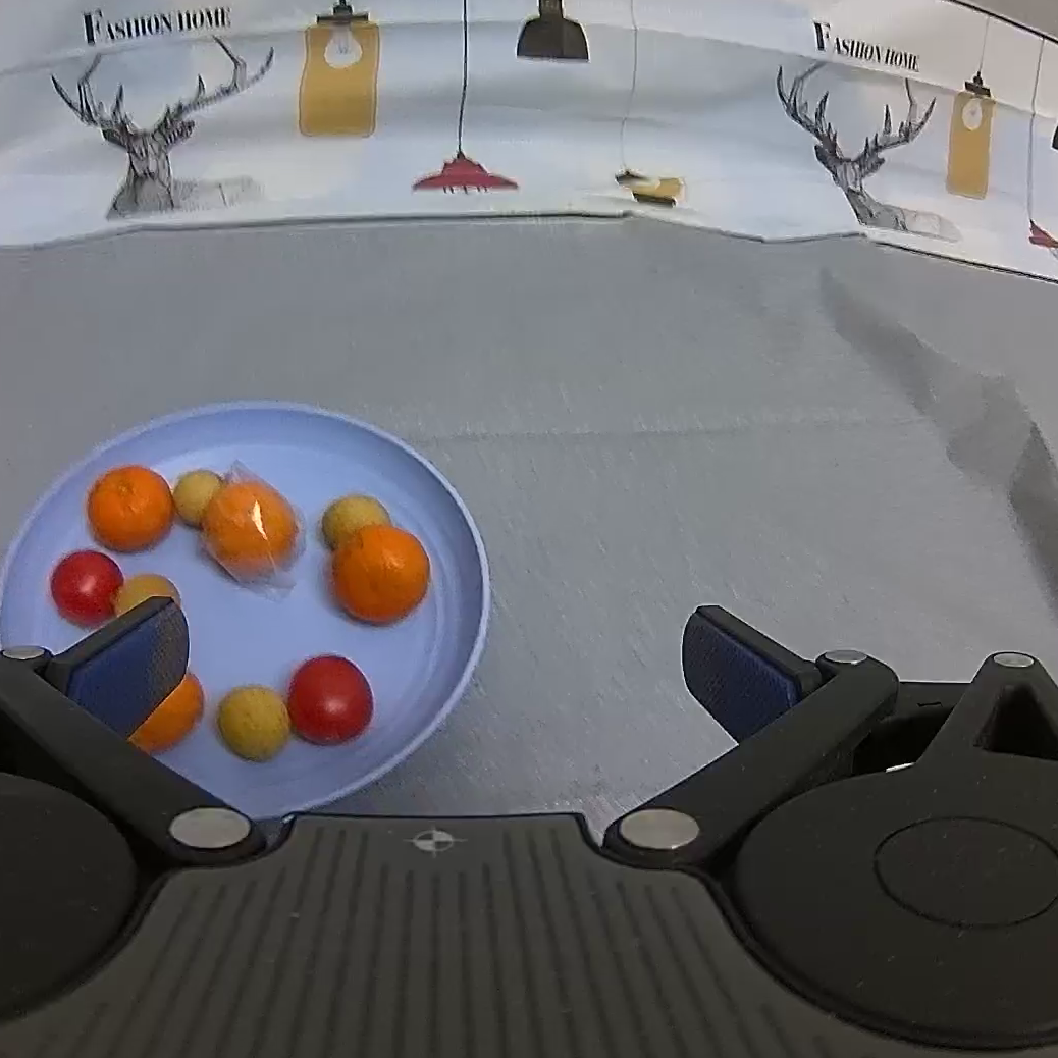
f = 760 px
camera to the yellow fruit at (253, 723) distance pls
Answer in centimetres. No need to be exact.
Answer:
24 centimetres
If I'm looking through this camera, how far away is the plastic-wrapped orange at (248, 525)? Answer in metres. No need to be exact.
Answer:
0.29 metres
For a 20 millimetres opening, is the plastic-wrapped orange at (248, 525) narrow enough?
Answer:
No
